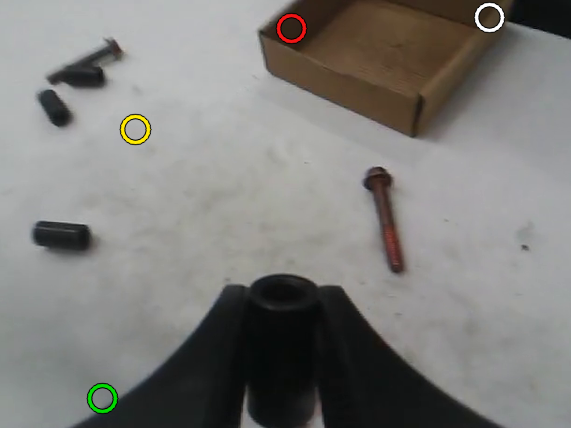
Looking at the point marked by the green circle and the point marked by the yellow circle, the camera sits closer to the point marked by the green circle.
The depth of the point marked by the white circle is 357 mm.
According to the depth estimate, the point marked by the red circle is 402 mm from the camera.
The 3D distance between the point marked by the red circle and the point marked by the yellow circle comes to 163 mm.
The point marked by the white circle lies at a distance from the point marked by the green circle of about 380 mm.
